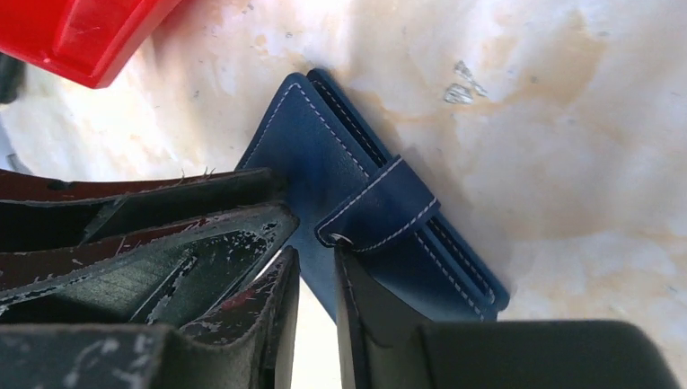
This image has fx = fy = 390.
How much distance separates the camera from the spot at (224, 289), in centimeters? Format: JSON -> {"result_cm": 13.6}
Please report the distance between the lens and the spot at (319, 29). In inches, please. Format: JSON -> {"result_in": 5.3}
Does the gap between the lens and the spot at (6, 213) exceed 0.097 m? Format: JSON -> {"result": true}
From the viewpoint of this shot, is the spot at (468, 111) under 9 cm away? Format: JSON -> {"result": false}
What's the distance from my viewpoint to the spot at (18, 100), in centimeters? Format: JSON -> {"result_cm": 43.3}
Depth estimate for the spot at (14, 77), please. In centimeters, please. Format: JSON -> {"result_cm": 37.1}
